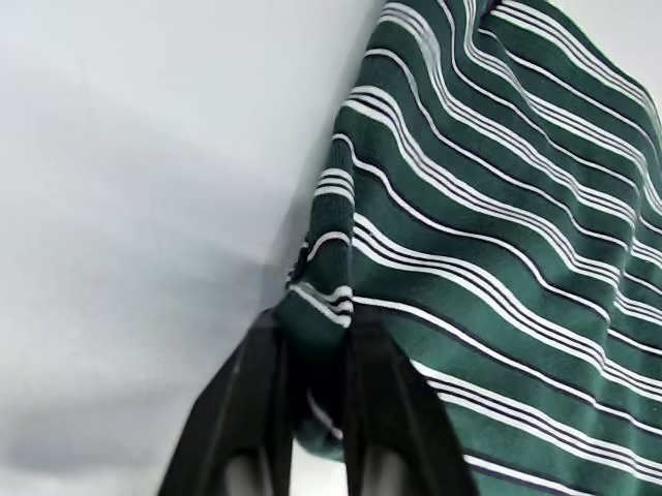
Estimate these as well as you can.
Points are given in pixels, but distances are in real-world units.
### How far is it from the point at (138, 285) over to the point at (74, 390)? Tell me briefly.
Just about 3.5 centimetres.

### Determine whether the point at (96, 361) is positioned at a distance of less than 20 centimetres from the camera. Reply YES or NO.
YES

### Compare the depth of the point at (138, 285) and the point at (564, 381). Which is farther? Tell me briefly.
Looks like the point at (564, 381).

